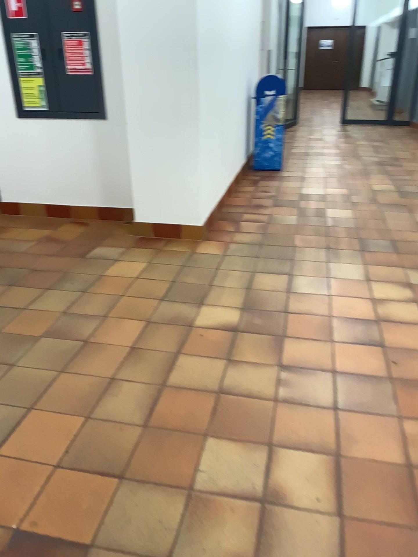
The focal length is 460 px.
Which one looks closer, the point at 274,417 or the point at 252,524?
the point at 252,524

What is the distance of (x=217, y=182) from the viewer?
4.09m

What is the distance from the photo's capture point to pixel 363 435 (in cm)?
179

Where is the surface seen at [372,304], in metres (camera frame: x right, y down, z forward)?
(0.96, 0.19, 2.71)

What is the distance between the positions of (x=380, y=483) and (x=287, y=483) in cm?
32

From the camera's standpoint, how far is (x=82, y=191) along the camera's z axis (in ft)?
13.4

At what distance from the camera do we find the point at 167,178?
353 centimetres

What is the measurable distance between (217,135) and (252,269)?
50.6 inches

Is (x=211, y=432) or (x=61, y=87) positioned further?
(x=61, y=87)

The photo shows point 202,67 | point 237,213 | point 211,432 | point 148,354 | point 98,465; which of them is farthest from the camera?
point 237,213

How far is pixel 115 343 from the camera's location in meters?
2.38

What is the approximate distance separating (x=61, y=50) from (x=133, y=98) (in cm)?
79

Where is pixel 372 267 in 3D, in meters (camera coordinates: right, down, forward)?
(1.12, -0.03, 3.16)

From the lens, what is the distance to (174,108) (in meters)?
3.29

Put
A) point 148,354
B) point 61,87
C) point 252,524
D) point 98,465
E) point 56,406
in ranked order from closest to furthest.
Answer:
point 252,524
point 98,465
point 56,406
point 148,354
point 61,87

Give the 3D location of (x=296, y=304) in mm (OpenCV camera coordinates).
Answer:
(516, 189, 2723)

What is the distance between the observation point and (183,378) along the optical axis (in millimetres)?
2123

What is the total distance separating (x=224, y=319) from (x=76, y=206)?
2209mm

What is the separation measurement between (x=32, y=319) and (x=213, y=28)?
2380 mm

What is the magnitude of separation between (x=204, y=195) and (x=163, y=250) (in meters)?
0.55

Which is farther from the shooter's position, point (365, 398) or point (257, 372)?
point (257, 372)

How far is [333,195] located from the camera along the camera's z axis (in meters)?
4.77

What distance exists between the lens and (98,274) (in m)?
3.13
